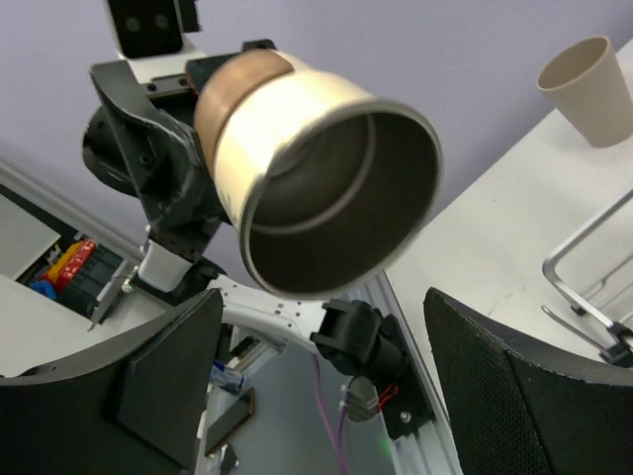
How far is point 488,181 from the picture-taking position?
68.6 cm

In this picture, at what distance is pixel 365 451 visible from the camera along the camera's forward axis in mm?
536

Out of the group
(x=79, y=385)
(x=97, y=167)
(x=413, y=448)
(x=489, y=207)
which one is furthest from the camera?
(x=489, y=207)

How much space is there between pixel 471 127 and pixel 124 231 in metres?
0.681

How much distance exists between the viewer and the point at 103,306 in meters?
1.040

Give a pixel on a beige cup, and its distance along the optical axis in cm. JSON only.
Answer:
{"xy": [591, 87], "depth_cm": 46.6}

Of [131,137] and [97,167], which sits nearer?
[131,137]

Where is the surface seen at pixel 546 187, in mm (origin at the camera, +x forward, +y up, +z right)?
(572, 83, 330)

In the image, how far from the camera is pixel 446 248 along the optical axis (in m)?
0.665

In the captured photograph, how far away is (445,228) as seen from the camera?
0.702 m

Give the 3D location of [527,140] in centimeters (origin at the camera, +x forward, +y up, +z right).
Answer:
(67.0, 18.0, 35.3)

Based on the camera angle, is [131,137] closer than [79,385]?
No

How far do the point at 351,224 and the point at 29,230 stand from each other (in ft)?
12.227

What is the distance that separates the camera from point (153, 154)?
0.226 m

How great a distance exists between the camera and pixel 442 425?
0.474 m

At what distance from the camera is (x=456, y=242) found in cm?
65.6

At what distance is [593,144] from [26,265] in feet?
11.601

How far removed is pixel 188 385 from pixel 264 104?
0.315 ft
